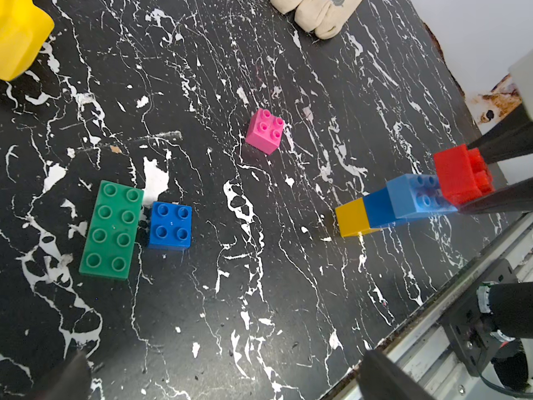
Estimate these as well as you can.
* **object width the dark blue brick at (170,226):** 1.2 in.
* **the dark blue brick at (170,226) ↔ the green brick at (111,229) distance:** 1.7 in.
